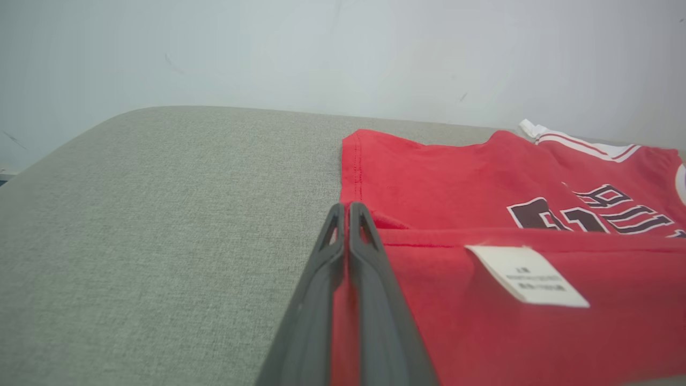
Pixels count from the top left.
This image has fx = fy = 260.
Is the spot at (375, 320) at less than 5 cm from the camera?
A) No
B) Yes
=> A)
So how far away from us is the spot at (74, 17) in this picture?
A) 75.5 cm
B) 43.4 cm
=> B)
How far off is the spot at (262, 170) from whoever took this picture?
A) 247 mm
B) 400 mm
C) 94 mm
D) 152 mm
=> A)
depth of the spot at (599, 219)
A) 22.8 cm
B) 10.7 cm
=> A)
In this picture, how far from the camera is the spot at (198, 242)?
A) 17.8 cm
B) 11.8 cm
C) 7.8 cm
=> A)
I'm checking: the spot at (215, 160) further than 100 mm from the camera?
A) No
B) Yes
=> B)
